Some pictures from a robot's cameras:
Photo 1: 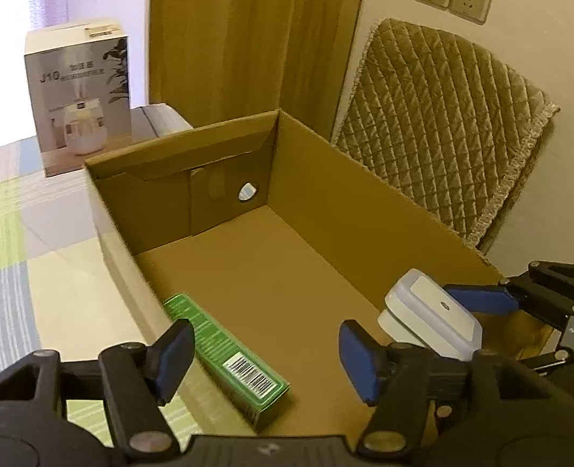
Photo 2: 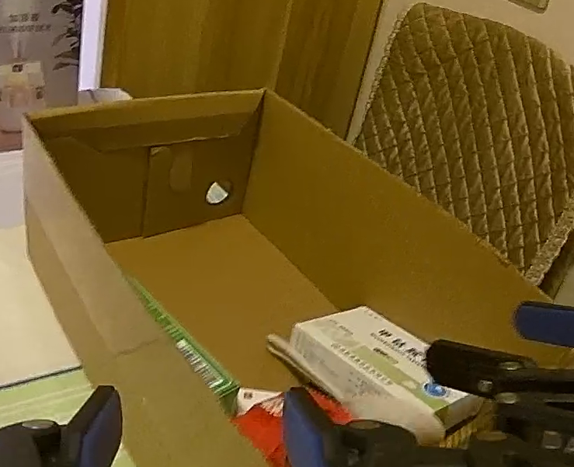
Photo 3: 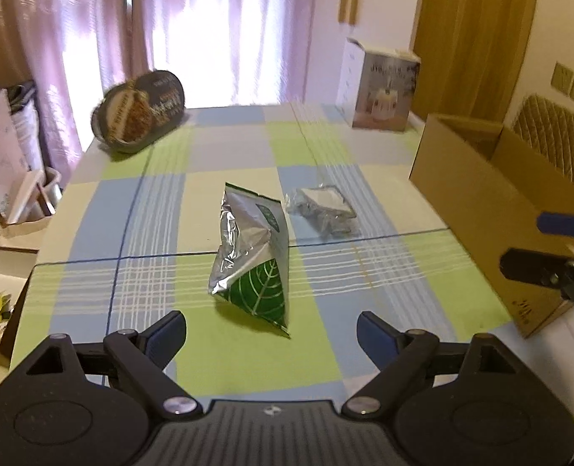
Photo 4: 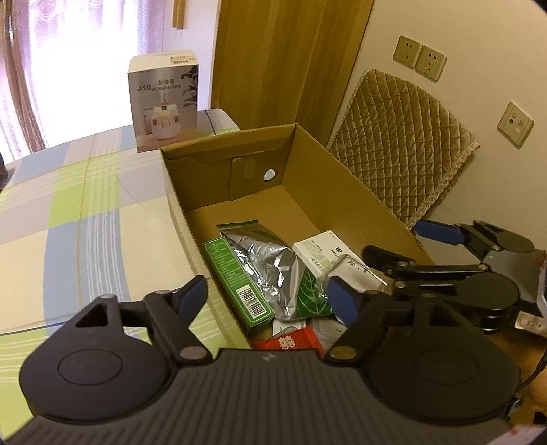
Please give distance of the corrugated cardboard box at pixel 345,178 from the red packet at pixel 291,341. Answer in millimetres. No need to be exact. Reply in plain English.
About 214 mm apart.
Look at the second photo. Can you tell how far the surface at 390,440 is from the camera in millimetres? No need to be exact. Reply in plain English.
About 97 mm from the camera.
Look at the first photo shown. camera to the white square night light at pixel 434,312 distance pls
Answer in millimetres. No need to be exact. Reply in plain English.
I'd say 207 mm.
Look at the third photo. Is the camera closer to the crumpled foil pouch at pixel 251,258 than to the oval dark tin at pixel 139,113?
Yes.
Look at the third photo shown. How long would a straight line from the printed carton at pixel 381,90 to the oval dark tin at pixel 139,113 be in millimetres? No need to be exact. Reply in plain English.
I'd say 471 mm.
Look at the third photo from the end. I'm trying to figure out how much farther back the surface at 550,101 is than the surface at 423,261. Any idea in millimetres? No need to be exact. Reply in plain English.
Looks like 314 mm.
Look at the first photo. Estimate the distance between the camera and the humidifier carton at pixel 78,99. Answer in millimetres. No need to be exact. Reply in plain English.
I'd estimate 427 mm.
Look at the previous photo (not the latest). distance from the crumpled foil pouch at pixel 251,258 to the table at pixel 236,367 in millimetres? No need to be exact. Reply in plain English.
Somewhere around 103 mm.
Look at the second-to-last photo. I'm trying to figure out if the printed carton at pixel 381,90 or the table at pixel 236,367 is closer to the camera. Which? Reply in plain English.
Looks like the table.
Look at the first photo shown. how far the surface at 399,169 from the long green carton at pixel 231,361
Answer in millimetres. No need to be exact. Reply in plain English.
Close to 636 mm.
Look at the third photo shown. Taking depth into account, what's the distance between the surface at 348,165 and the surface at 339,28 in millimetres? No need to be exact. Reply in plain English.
Roughly 806 mm.
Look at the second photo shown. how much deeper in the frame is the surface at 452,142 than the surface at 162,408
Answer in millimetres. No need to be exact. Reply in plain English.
The gap is 586 mm.
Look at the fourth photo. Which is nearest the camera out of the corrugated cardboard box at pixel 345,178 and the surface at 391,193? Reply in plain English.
Should be the corrugated cardboard box at pixel 345,178.
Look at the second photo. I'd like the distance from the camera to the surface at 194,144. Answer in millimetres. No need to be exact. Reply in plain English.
Around 468 mm.
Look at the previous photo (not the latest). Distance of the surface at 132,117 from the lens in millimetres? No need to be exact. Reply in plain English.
I'd say 466 mm.
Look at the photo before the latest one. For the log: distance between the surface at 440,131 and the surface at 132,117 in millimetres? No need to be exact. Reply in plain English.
About 497 mm, straight-line.
